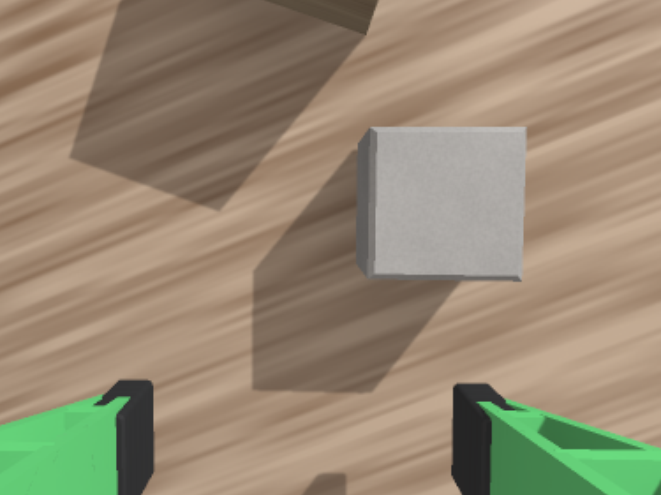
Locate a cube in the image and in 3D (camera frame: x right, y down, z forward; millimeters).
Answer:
(441, 203), at (22, -9, 102)

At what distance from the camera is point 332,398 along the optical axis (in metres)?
0.136

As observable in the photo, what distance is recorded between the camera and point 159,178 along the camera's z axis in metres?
0.129

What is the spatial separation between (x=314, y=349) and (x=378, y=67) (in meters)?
0.075

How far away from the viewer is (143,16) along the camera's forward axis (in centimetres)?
12.5

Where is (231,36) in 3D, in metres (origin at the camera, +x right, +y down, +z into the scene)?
(-0.026, -0.055, 0.127)

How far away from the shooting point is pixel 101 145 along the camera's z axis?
0.128 metres

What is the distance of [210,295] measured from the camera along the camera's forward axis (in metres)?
0.132

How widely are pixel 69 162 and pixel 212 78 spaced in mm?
44

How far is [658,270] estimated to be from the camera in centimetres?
13.6

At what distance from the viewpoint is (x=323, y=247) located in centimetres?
13.2

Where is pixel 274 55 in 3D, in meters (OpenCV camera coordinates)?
(-0.015, -0.050, 0.128)

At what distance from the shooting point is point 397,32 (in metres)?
0.128

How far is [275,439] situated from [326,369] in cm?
2.4

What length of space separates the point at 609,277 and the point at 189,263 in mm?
108
